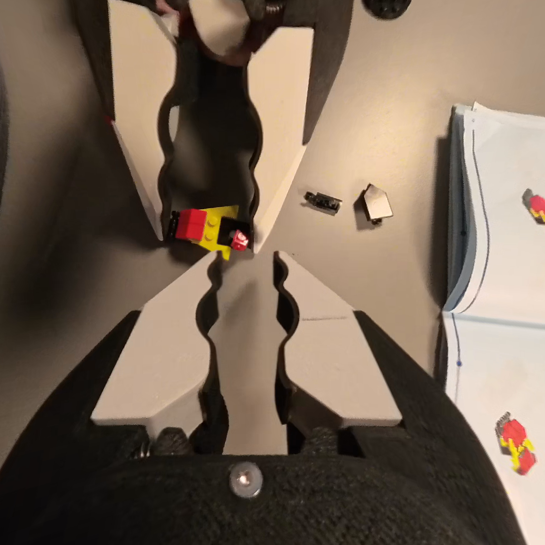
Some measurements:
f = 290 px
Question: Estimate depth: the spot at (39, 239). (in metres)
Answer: 0.16 metres

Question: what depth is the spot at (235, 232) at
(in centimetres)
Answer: 16 centimetres

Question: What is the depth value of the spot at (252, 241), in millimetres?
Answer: 163 millimetres

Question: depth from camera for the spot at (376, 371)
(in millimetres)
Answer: 76 millimetres

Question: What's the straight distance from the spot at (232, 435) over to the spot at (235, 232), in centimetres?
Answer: 12 centimetres

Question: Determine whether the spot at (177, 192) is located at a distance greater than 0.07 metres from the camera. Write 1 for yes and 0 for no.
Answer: 1

